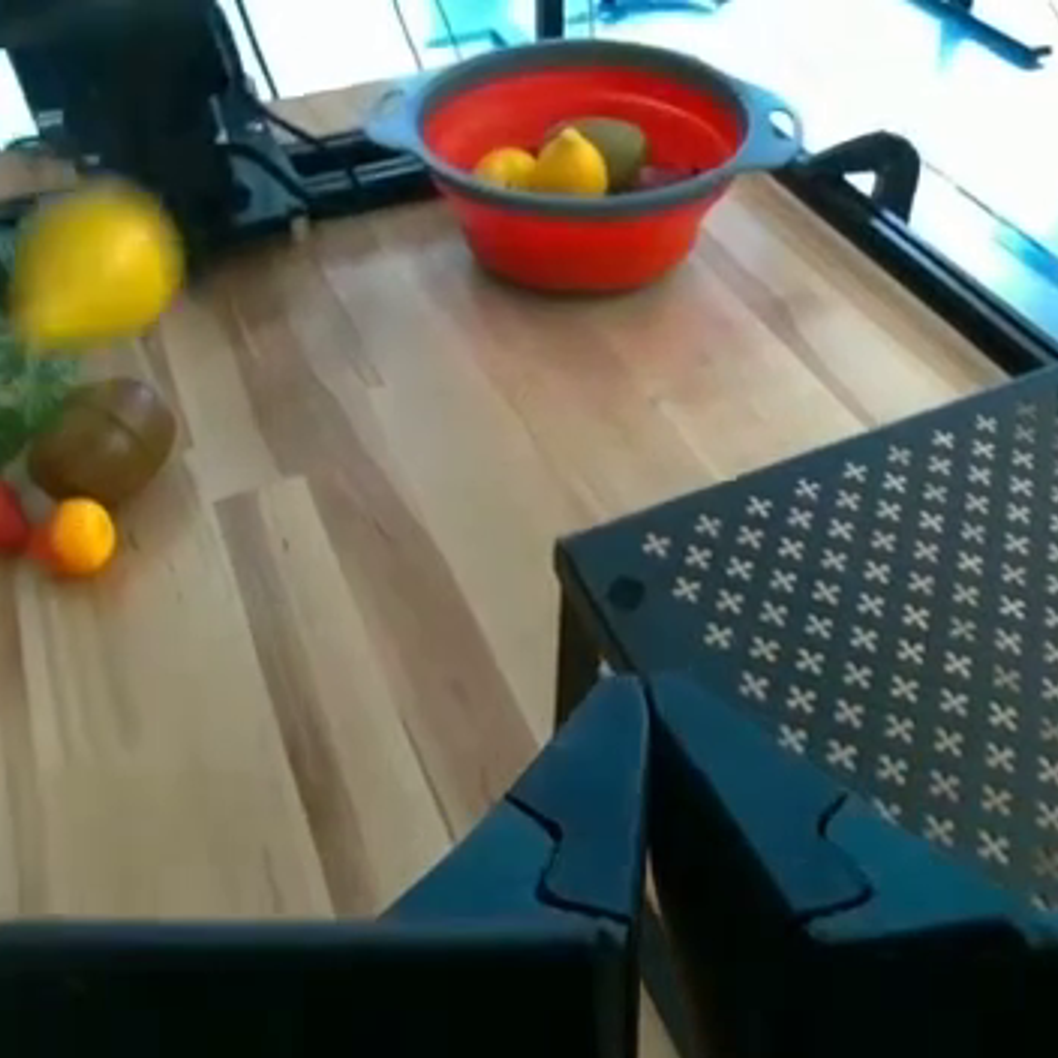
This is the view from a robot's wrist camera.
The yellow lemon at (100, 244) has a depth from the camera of 11.1 inches.
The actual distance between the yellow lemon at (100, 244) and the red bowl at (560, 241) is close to 11.1 inches.
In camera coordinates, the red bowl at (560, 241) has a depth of 20.4 inches.
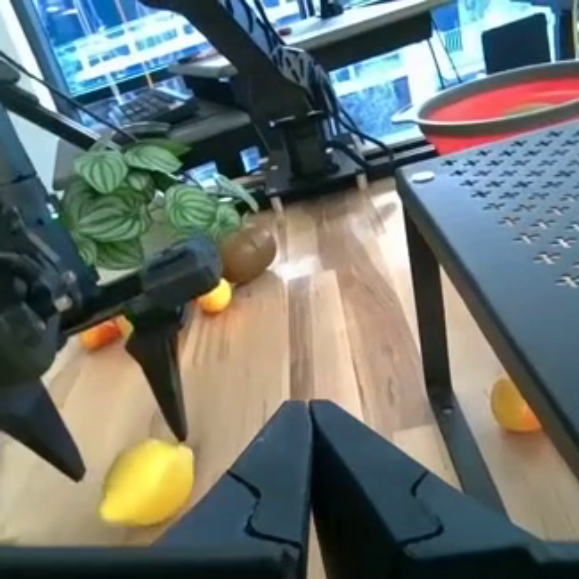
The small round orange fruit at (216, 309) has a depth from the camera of 20.4 inches.
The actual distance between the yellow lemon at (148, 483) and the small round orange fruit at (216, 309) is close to 9.1 inches.
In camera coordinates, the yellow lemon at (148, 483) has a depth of 12.2 inches.
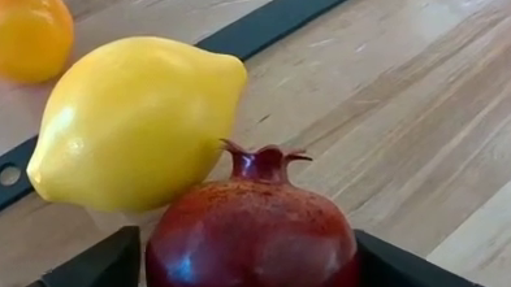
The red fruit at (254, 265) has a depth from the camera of 3.2 inches.
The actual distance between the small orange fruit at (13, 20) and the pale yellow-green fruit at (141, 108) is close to 2.0 inches.
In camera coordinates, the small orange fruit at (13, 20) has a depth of 4.7 inches.
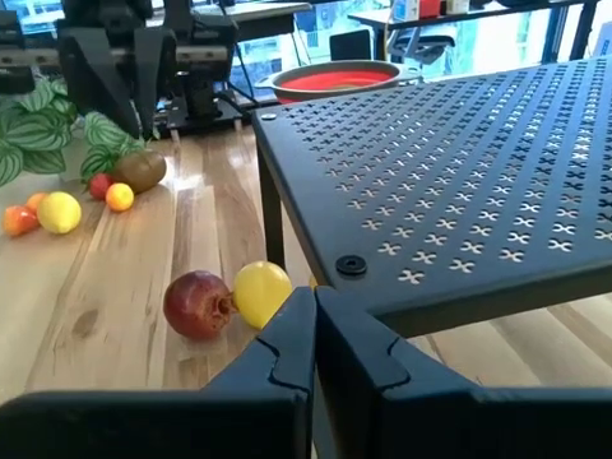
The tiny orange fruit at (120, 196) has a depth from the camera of 19.5 inches.
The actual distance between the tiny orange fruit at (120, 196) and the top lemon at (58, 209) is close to 2.7 inches.
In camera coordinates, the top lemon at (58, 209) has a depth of 18.0 inches.
